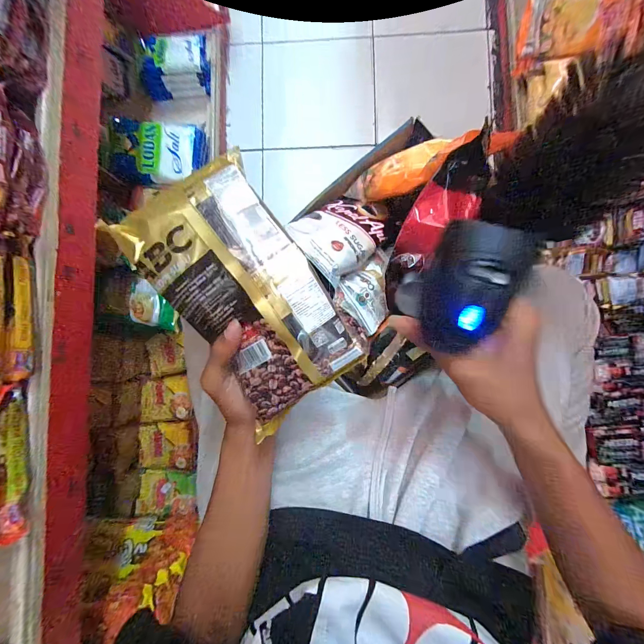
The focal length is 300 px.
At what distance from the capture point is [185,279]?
0.750 feet

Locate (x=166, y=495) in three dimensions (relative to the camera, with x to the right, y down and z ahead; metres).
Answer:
(-0.310, 0.346, 0.594)

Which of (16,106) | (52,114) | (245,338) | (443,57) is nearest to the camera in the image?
(245,338)

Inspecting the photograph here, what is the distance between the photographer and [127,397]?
2.021ft

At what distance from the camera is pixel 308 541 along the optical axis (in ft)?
1.045

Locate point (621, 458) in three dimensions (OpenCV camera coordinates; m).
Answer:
(0.531, 0.241, 0.528)

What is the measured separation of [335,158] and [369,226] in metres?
0.480

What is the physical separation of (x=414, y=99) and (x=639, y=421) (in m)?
0.850

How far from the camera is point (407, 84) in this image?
2.464ft

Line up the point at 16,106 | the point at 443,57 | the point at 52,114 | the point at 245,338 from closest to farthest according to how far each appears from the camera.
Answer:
the point at 245,338, the point at 16,106, the point at 52,114, the point at 443,57

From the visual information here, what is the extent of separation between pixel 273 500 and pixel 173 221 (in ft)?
0.930

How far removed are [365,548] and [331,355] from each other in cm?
22.6

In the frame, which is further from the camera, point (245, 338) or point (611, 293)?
point (611, 293)

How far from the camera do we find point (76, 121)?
1.086 ft

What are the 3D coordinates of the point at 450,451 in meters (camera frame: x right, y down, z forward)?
(0.135, 0.136, 0.312)

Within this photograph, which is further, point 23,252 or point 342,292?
point 342,292

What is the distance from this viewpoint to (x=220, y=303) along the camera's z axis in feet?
0.763

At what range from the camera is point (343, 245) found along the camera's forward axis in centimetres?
38.8

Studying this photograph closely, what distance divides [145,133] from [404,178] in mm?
577

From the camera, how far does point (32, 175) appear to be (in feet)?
0.919

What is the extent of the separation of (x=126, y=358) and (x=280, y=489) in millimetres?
468

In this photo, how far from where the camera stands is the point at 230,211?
0.233m

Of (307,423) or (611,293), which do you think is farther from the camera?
(611,293)
